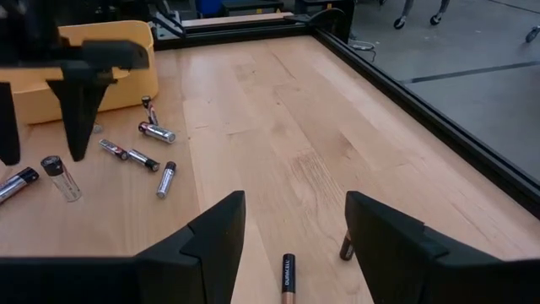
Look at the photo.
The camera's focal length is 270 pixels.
**How far away does the copper-tipped battery at pixel (x=116, y=151) sit from the point where this was shot, in cm? Roughly is fine. Say it as you would aloud.**
thirty-one centimetres

**how far away is the small battery at pixel (x=53, y=165) from the camera in this shot
In cm, please. Roughly is fine. Say it as you would aloud.**
twenty-four centimetres

**How far to the side of the end effector does the small battery at pixel (x=53, y=165) lie, in cm? Roughly is fine. Say it as you would aloud.**
left twenty centimetres

**Is the copper-tipped battery at pixel (x=116, y=151) left or right of the robot hand?**
left

